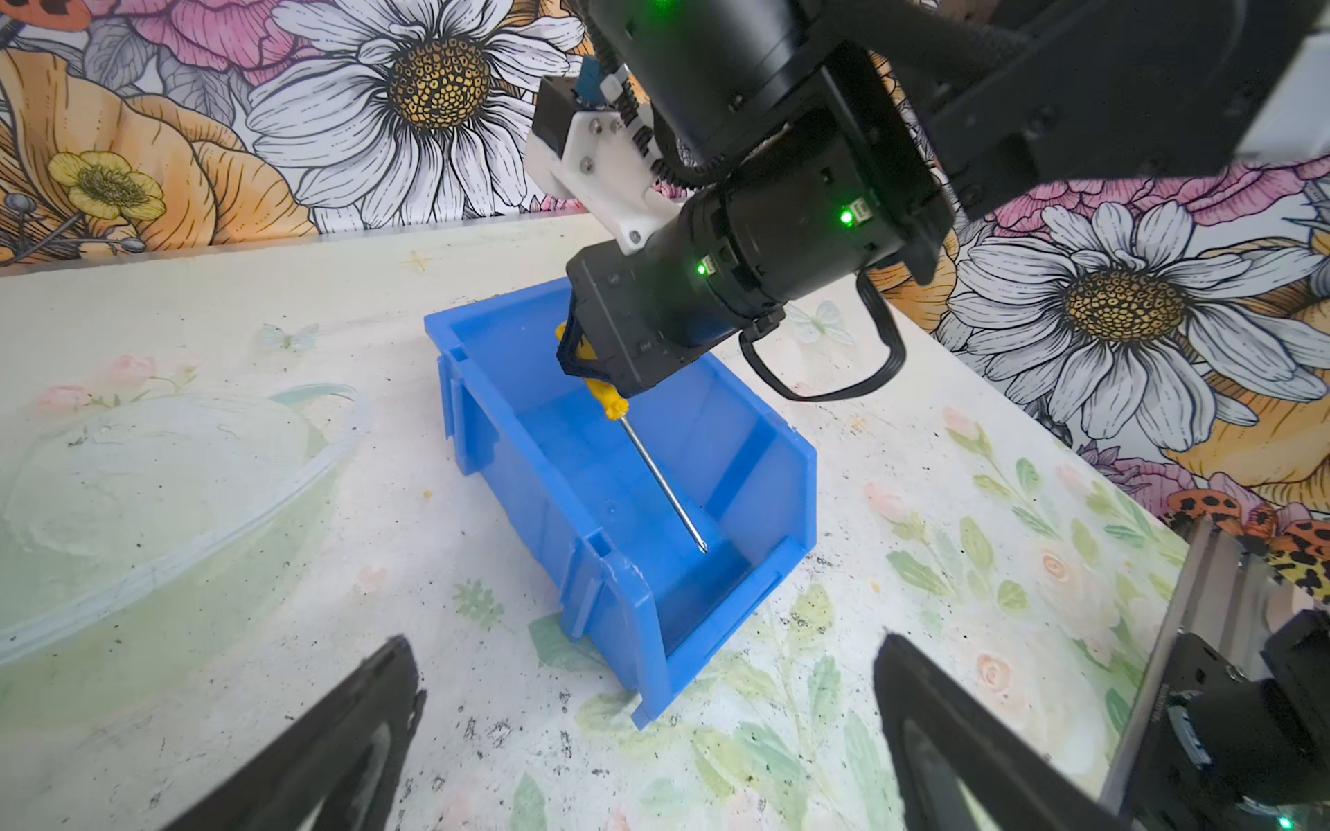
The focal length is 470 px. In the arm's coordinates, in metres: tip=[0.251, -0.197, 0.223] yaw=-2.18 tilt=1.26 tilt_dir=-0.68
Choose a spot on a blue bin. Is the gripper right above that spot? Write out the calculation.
Blue bin: at (598, 561)
Spot straight below the gripper: (552, 813)
Gap right in the image ~ 0.000 m
Gap up in the image ~ 0.075 m
Image right, in the arm's axes = (cos(yaw), sin(yaw)) = (cos(-2.18), sin(-2.18)) = (-0.572, -0.820)
Image up, in the arm's axes = (-sin(yaw), cos(yaw)) = (0.820, -0.572)
Move = gap right * image right + gap up * image up = 0.000 * (-0.572, -0.820) + 0.075 * (0.820, -0.572) = (0.061, -0.043) m
New position = tip + move = (0.251, -0.197) + (0.061, -0.043) = (0.312, -0.240) m
Length of the move = sqrt(0.061**2 + (-0.043)**2) = 0.075 m
Lined up (within 0.02 m)? 0.075 >= 0.02, so no
